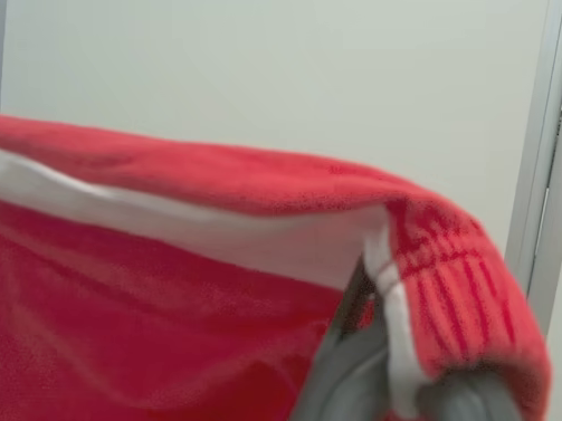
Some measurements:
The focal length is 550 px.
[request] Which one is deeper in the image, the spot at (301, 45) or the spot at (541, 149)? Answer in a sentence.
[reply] Given the spot at (541, 149) and the spot at (301, 45), the farther one from the lens is the spot at (301, 45).
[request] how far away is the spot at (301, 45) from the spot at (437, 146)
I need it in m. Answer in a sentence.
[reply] From the spot at (437, 146) to the spot at (301, 45) it is 0.248 m.
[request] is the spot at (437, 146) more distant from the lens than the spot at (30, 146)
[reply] yes
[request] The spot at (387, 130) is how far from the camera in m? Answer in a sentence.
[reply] The range from the camera to the spot at (387, 130) is 0.729 m.
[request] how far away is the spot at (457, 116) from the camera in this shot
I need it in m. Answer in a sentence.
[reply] Relative to the camera, the spot at (457, 116) sits at a depth of 0.674 m.
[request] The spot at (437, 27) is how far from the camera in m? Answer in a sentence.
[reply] From the viewpoint of this photo, the spot at (437, 27) is 0.680 m away.
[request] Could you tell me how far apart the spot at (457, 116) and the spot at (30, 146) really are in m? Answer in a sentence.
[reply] Measured in 3D, the distance from the spot at (457, 116) to the spot at (30, 146) is 0.607 m.
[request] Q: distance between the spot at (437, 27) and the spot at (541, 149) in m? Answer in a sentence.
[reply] From the spot at (437, 27) to the spot at (541, 149) it is 0.206 m.
